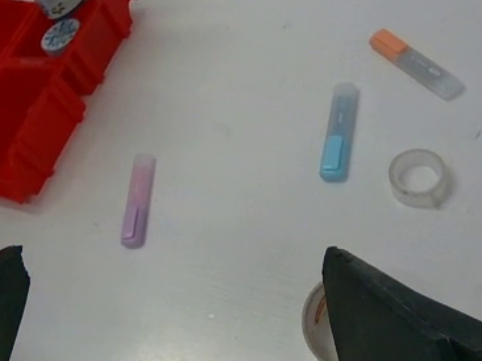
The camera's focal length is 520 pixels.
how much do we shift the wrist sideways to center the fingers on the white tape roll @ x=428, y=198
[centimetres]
20.9 cm to the right.
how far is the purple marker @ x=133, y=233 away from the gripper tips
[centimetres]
41.1 cm from the fingertips.
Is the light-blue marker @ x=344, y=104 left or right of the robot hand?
Right, I think.
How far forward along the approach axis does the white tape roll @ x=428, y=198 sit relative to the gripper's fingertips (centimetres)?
20.5 cm forward.
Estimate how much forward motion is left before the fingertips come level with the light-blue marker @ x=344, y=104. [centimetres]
34.3 cm along the approach axis.
